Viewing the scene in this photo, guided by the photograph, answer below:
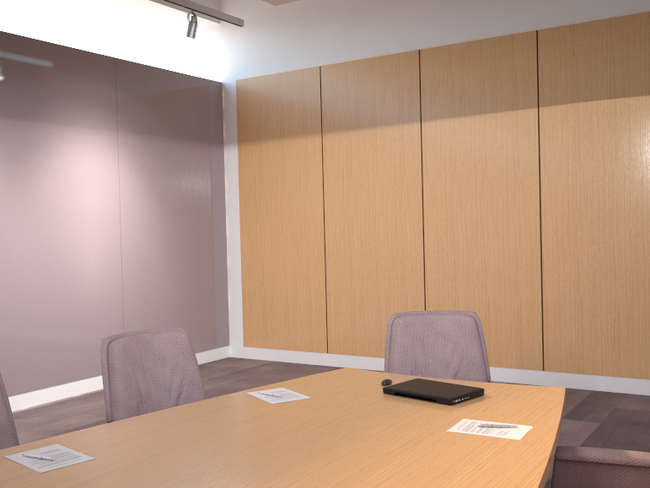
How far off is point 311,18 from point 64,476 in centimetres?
632

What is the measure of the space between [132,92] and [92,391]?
9.23ft

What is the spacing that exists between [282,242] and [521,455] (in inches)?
230

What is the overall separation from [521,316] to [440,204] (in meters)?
1.24

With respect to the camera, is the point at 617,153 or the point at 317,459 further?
the point at 617,153

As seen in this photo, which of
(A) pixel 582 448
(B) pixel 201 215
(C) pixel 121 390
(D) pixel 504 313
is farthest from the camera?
(B) pixel 201 215

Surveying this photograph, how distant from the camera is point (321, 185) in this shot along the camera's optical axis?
24.9 ft

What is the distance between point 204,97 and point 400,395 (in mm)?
5727

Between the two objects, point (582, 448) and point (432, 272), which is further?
point (432, 272)

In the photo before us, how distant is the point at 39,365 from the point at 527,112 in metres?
4.64

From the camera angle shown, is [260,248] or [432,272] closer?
[432,272]

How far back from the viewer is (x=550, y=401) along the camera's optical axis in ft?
9.04

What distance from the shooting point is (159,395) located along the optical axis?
132 inches

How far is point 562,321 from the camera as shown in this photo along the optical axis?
6370 millimetres

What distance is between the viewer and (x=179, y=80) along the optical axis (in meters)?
7.63

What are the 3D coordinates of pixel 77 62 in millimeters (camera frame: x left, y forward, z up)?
(2173, 6524, 1595)

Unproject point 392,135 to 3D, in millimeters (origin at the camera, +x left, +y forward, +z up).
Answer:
(-641, 7147, 1037)

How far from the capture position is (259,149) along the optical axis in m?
7.98

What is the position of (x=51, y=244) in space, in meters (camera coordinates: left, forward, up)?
(2.32, 6.26, -0.01)

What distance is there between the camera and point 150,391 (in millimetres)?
3326

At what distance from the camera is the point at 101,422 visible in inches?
218

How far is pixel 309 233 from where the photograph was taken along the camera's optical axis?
7.67 metres

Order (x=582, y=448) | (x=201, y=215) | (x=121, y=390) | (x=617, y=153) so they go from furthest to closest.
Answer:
(x=201, y=215)
(x=617, y=153)
(x=121, y=390)
(x=582, y=448)
